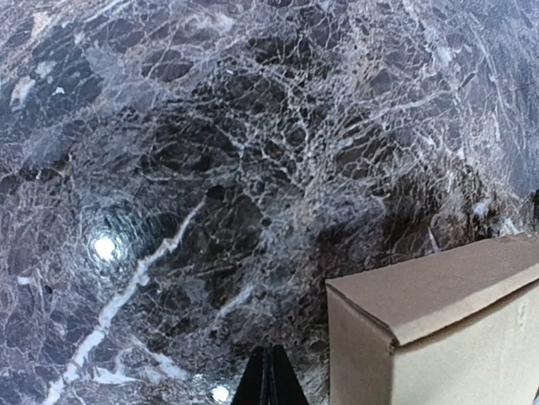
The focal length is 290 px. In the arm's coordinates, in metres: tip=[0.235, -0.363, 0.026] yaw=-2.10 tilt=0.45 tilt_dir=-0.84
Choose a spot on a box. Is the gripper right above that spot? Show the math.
Box: at (436, 329)
Spot straight below the gripper: (264, 341)
Error right in the picture ≈ 0.037 m
Error up in the picture ≈ 0.022 m
Picture right, in the arm's axes = (cos(yaw), sin(yaw)) = (cos(-2.10), sin(-2.10)) = (-0.505, -0.863)
Picture up, in the arm's axes = (-sin(yaw), cos(yaw)) = (0.863, -0.505)
Move = error right · picture right + error up · picture up = 0.037 · (-0.505, -0.863) + 0.022 · (0.863, -0.505) = (0.000, -0.043) m
Target = tip + move = (0.235, -0.363) + (0.000, -0.043) = (0.235, -0.406) m
Length of the move = √(0.000² + (-0.043)²) = 0.043 m
Lined up (within 0.02 m)? 0.043 ≥ 0.02, so no
